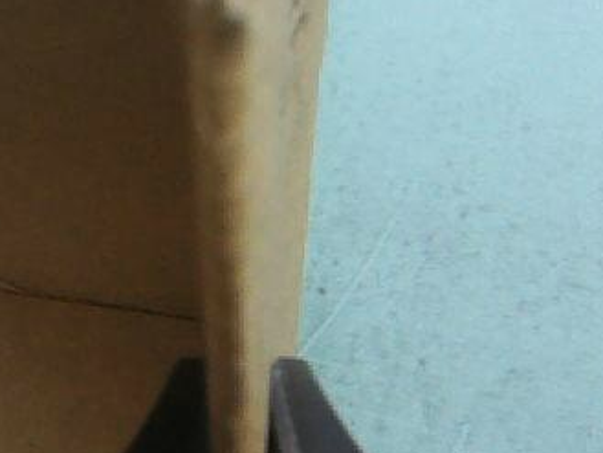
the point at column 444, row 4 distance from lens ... 30.0 cm
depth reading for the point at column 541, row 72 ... 28.6 cm
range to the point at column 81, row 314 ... 22.5 cm
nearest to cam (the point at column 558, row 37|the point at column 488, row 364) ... the point at column 488, row 364
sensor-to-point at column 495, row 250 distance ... 25.1 cm
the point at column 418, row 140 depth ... 27.0 cm
